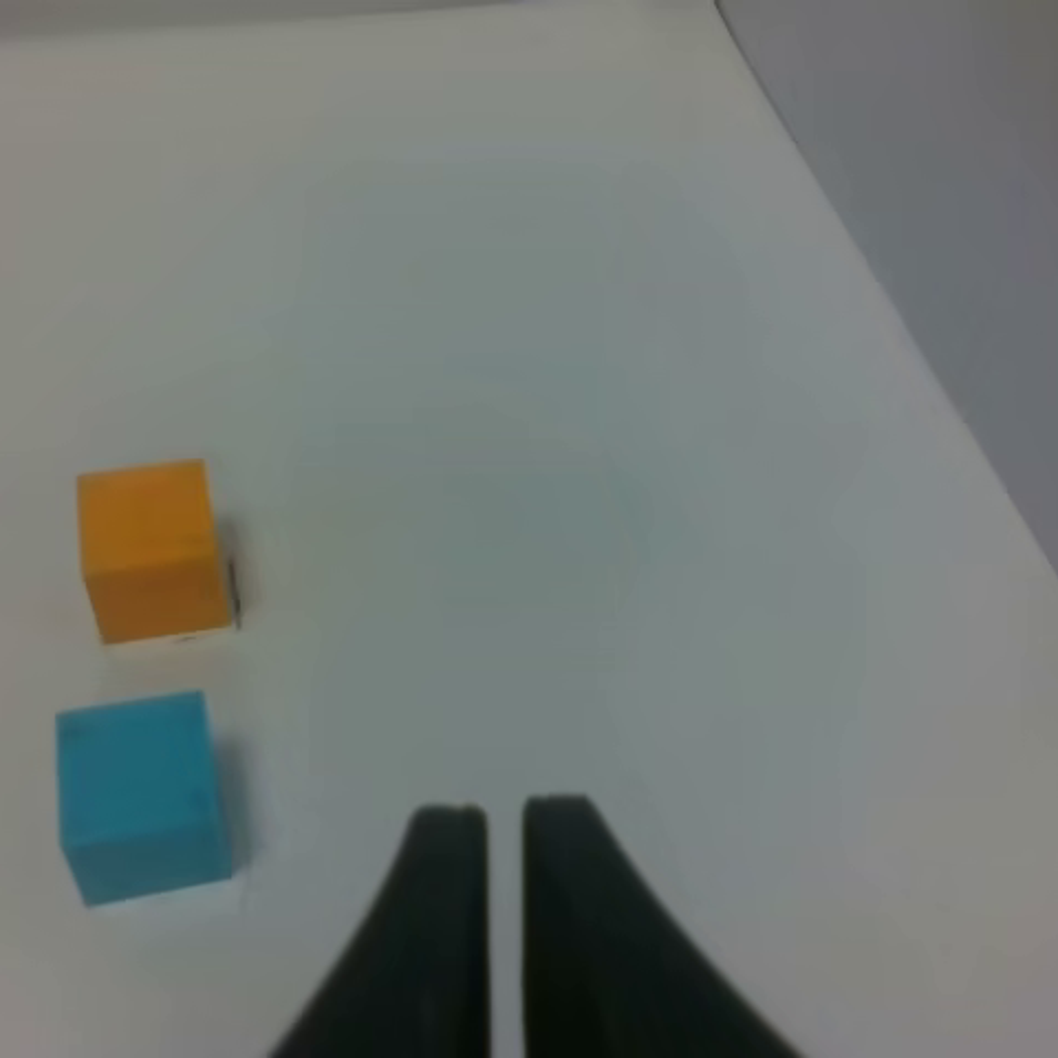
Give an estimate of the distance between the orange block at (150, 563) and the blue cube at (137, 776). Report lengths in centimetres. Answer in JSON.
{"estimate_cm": 7.3}

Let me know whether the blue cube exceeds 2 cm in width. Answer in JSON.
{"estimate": true}

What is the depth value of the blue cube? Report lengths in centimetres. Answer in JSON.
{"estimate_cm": 36.5}

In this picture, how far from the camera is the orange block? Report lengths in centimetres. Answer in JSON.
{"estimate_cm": 41.0}

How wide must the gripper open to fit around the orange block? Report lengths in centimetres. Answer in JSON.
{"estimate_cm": 4.0}

